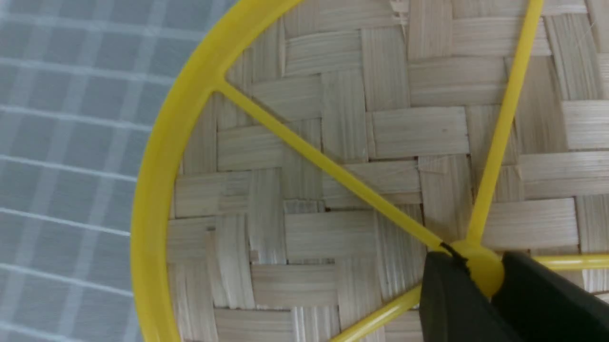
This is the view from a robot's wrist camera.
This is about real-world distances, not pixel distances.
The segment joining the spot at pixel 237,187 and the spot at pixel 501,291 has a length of 3 inches.
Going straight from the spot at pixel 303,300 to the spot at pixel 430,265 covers 2 inches.
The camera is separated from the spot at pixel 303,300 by 6 inches.
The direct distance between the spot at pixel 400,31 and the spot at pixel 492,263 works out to 3 inches.
